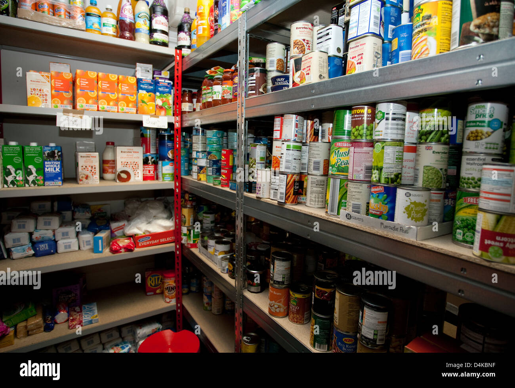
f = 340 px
approx. length of the long-life milk carton at x=52, y=165:
0.6 feet.
the long-life milk carton at x=52, y=165 est. width:
0.3 feet.
sensor-to-long-life milk carton at x=52, y=165 distance:
5.2 feet.
